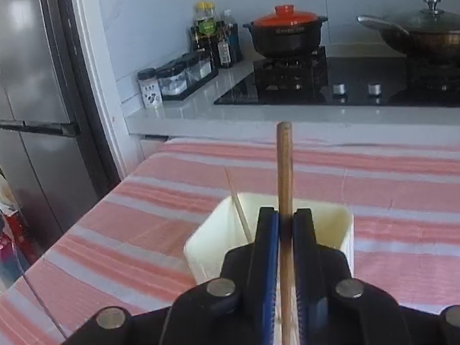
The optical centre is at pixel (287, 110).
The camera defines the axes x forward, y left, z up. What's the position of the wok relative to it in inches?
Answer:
30.6, -13.3, 8.6
